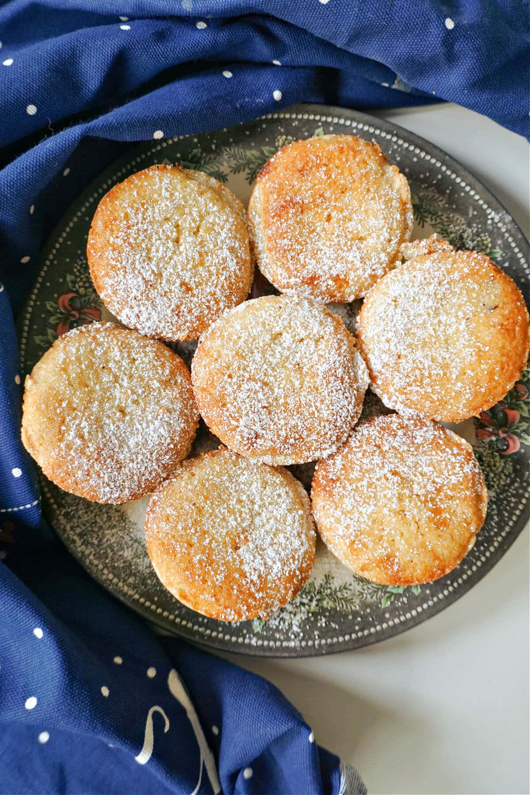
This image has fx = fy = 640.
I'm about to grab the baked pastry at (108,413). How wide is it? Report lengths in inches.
About 3 inches across.

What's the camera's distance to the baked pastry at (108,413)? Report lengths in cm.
25 centimeters, roughly.

